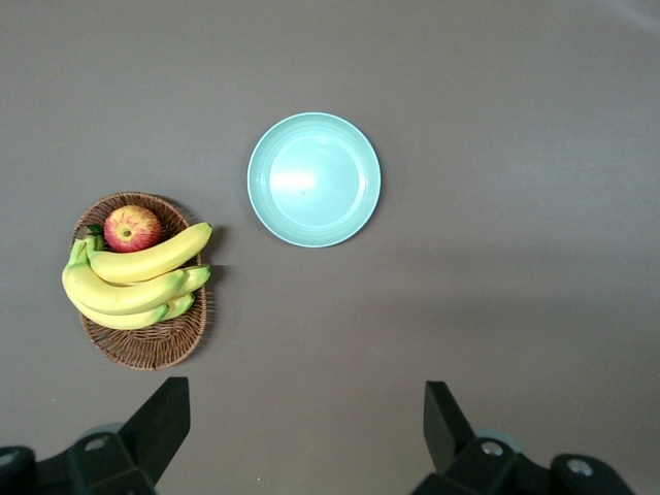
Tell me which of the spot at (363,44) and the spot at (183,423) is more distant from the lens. The spot at (363,44), I'd say.
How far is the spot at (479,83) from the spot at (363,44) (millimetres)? It comes to 182 mm.
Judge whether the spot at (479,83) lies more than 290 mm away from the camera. yes
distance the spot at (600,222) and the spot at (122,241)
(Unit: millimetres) Estimated: 713 mm.
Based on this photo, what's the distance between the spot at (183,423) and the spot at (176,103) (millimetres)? Straight line: 579 mm.
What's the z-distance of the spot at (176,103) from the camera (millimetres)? That's 610 mm.
